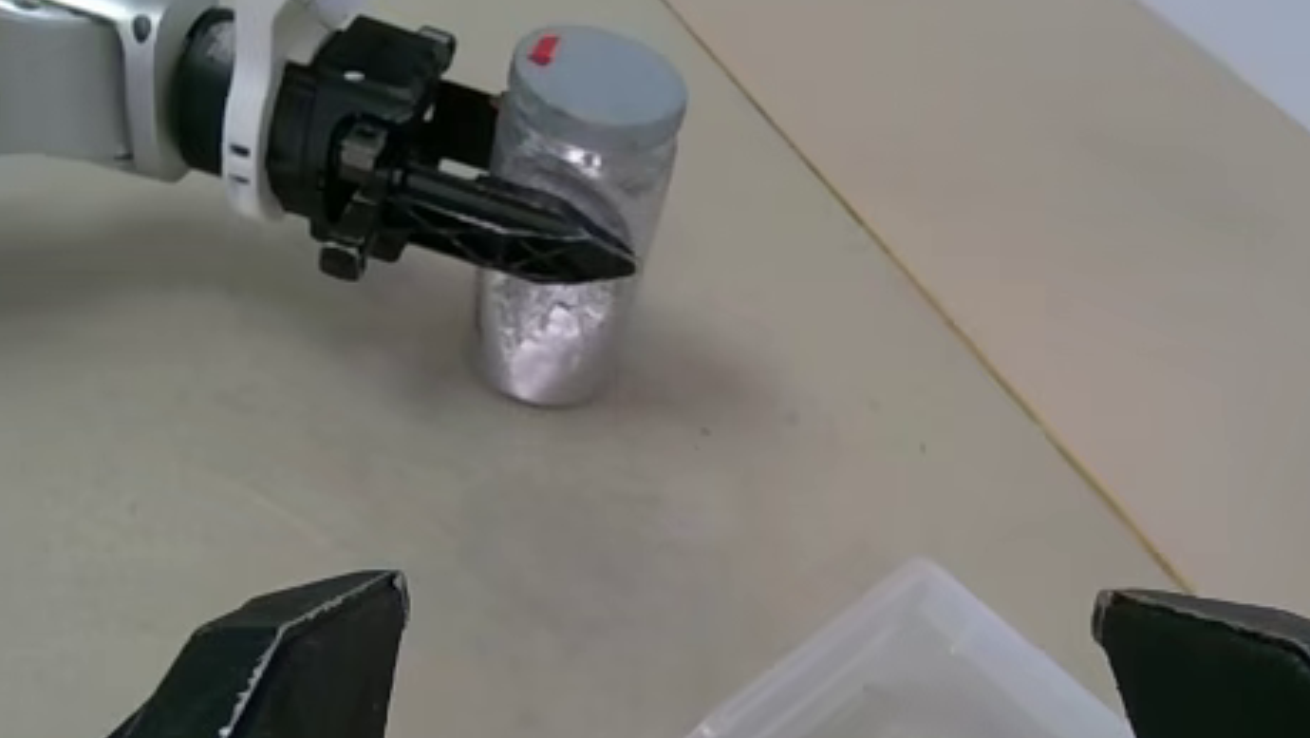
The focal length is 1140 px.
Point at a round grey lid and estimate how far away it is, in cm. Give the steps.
Location: (602, 92)
Opposite edges: (514, 62), (682, 117)
Size in pixels = √((682 − 514)² + (117 − 62)²) = 177 px
Real size ≈ 4.8 cm
Depth = focal length × real size ÷ size in pixels = 1140 × 4.8 ÷ 177 = 30.9 cm
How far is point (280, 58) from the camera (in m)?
0.297
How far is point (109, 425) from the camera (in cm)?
32.7
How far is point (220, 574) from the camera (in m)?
0.303
